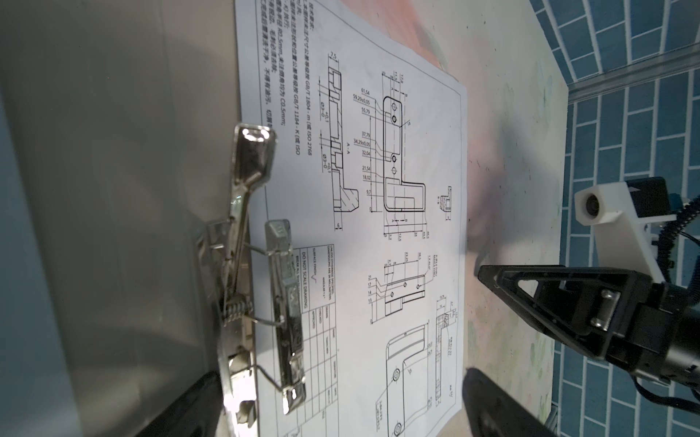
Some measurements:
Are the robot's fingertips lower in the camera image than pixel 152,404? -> No.
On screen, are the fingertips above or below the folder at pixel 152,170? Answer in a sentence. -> In the image, the fingertips are below the folder at pixel 152,170.
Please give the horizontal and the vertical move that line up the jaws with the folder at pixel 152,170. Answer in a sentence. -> In the plane normal to the approach direction, the tool must move to align with the folder at pixel 152,170 by 6.5 cm left and 6.9 cm up.
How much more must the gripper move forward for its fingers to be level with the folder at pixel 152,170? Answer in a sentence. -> Projected onto the approach axis, the distance from the fingertips to the folder at pixel 152,170 comes to 2.5 cm.
